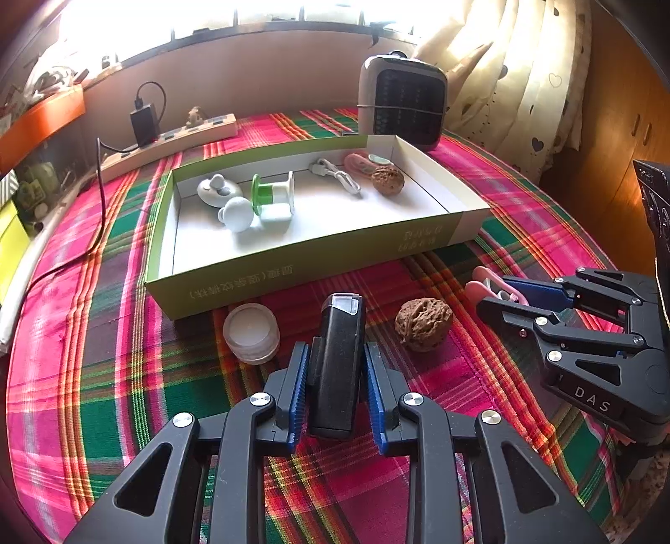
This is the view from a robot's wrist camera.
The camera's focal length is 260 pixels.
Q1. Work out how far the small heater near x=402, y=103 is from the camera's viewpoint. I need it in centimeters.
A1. 24.8

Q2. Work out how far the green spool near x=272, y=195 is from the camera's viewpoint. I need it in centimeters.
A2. 17.9

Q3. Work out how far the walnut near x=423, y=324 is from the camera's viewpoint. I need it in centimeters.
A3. 11.6

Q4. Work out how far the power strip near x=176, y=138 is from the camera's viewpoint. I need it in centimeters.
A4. 29.0

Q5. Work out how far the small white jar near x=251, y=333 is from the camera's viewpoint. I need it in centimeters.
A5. 11.4

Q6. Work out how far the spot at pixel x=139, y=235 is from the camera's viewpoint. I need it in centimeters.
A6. 18.1

